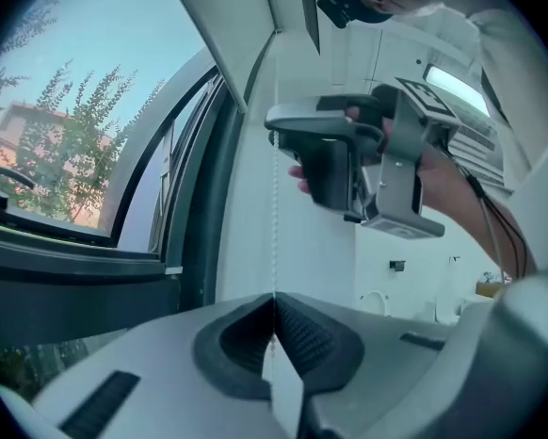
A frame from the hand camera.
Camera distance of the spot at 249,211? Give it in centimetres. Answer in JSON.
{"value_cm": 25.3}
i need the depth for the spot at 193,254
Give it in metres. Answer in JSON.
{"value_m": 0.213}
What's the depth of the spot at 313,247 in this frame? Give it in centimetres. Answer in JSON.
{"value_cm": 21.5}
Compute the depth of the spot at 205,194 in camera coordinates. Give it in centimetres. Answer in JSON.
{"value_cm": 23.6}
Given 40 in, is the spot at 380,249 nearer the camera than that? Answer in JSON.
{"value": false}
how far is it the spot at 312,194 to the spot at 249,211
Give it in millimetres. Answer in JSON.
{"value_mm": 139}
